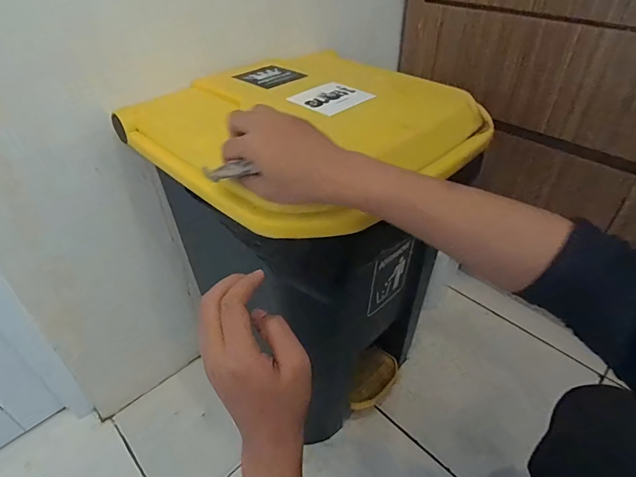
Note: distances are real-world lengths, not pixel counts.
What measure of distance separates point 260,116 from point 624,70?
2.120 ft

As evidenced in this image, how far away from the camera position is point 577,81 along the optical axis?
2.304 ft

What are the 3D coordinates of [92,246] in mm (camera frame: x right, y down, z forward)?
(-356, 13, 622)

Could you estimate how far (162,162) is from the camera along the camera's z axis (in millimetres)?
480

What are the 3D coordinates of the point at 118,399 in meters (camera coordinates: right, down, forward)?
(-0.404, 0.326, 0.800)

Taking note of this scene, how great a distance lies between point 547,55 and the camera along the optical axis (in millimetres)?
718

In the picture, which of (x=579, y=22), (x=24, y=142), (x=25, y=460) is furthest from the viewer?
(x=25, y=460)

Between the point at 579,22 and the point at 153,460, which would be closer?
the point at 579,22

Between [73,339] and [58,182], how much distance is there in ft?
0.93

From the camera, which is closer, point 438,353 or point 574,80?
point 574,80

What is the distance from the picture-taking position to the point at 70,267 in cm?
61.0

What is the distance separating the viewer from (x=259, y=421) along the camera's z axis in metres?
0.28

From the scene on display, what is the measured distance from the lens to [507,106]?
0.80m

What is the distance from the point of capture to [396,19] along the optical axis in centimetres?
88.4

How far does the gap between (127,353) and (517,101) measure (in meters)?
0.90

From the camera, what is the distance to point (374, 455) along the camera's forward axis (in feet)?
2.39

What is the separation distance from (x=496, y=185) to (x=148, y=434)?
0.92 metres

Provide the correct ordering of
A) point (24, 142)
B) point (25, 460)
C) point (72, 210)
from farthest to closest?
point (25, 460) > point (72, 210) > point (24, 142)

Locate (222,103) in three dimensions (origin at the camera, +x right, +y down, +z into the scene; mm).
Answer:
(-129, -182, 534)

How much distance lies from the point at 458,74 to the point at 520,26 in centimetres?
14.3

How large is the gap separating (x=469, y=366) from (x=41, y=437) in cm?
88.0

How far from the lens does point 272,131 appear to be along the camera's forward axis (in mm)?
345

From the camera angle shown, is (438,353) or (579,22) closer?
(579,22)
